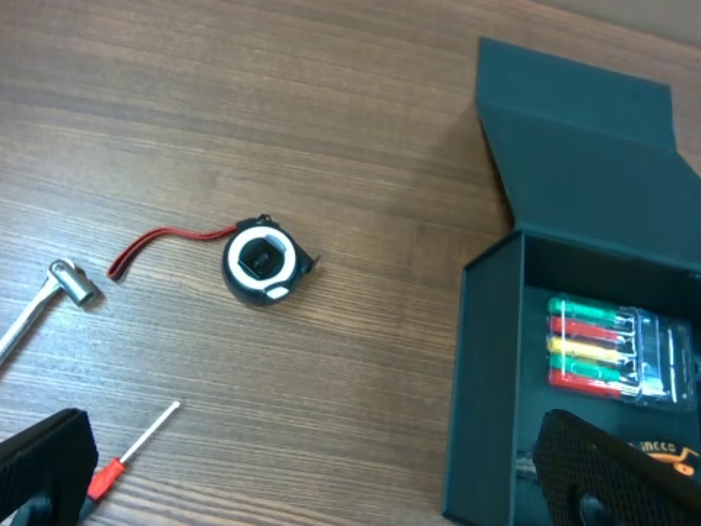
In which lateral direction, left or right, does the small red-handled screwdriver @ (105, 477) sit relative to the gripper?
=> left
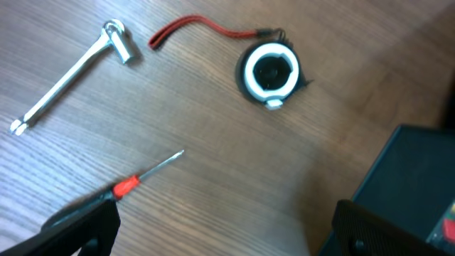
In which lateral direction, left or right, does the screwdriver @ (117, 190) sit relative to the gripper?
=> left
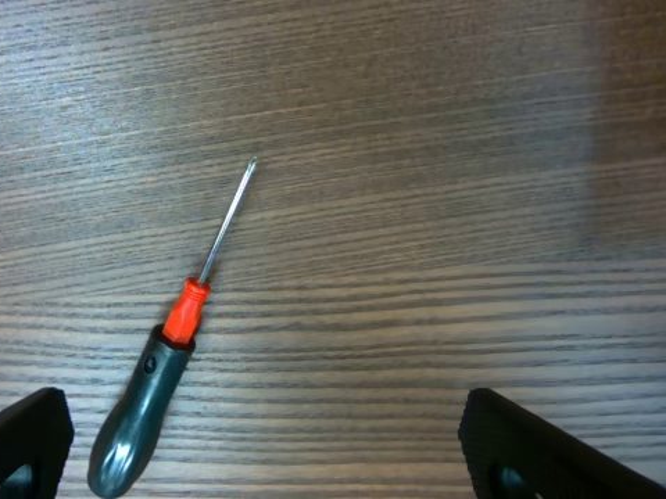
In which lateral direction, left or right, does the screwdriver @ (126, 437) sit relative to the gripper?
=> left
